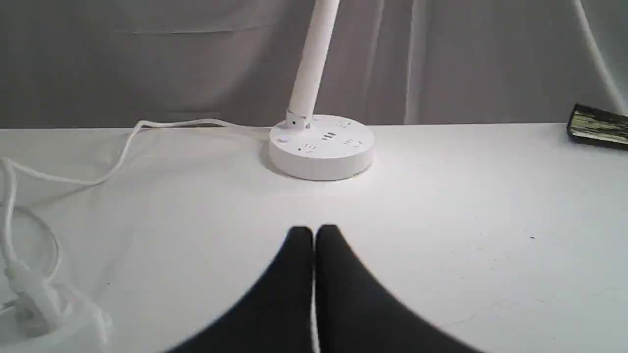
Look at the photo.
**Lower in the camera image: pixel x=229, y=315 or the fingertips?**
pixel x=229, y=315

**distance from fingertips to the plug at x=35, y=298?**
~27.7 centimetres

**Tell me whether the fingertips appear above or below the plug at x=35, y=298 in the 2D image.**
above

